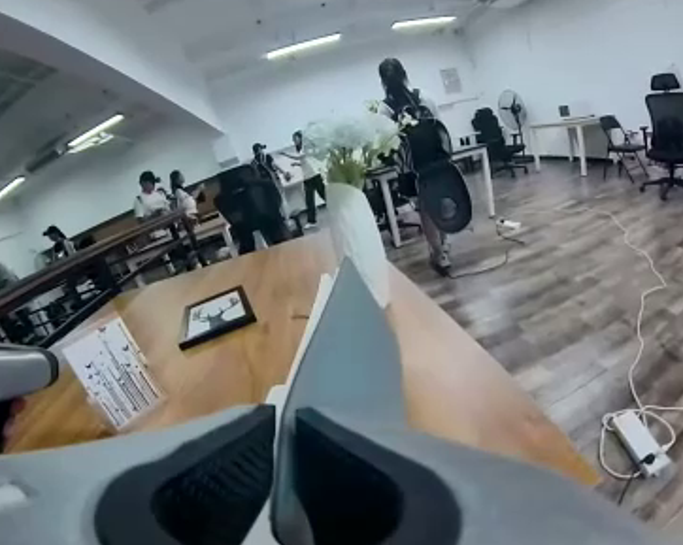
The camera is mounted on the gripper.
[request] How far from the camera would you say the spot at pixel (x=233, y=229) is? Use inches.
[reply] ~87.4 in
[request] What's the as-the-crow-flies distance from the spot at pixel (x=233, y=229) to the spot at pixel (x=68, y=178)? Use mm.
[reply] ~4867 mm
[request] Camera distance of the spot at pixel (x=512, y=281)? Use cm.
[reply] ~180.2 cm
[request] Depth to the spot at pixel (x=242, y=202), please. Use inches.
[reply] ~80.5 in
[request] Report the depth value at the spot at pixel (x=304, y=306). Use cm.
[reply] ~52.5 cm
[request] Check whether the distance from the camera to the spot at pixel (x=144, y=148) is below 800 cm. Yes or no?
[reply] Yes
